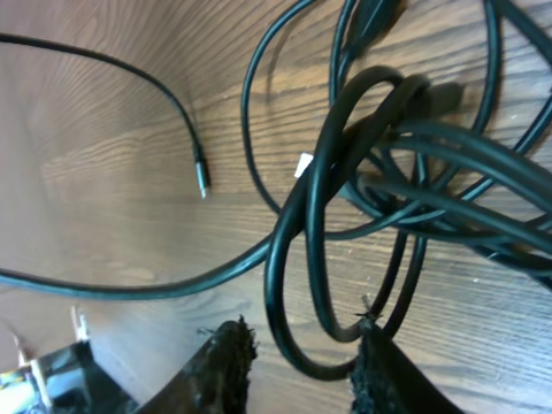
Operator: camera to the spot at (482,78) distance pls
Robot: 13.9 cm
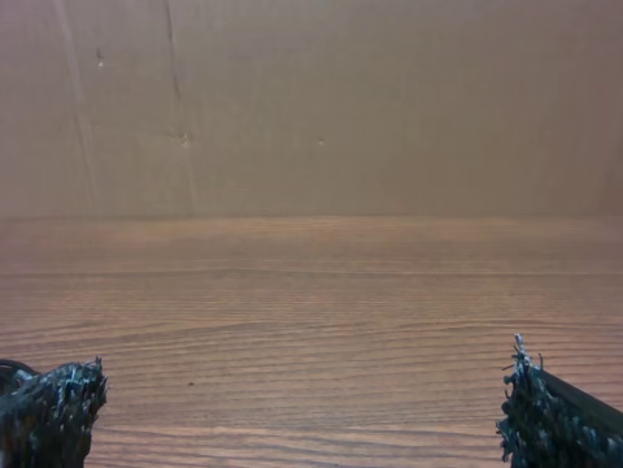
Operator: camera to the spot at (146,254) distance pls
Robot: 53.7 cm
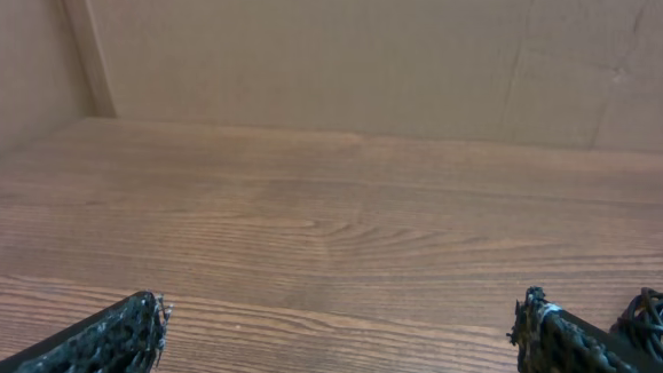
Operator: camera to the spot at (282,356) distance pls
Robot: 27.1 cm
